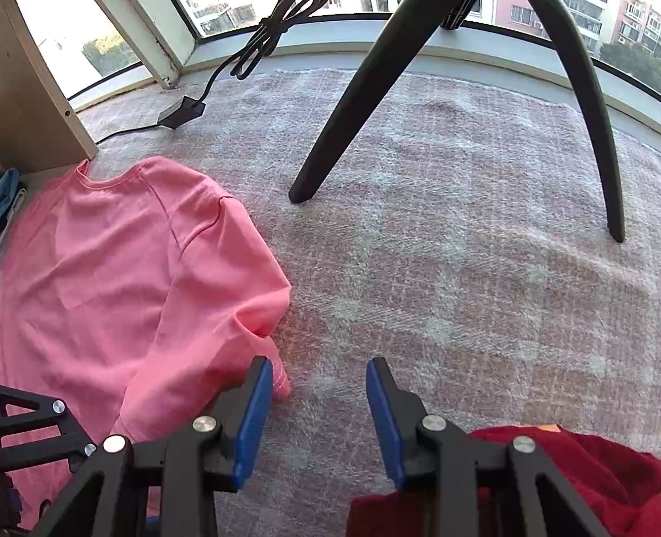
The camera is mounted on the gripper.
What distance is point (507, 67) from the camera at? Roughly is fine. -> That's 19 centimetres.
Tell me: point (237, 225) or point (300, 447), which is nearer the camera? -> That would be point (300, 447).
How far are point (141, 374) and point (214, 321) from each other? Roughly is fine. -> Looks like 6 centimetres.
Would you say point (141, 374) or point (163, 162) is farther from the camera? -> Point (163, 162) is further.
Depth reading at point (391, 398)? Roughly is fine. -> 9 centimetres or so.
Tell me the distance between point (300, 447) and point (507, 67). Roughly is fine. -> approx 31 centimetres
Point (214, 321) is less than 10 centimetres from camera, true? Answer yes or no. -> no
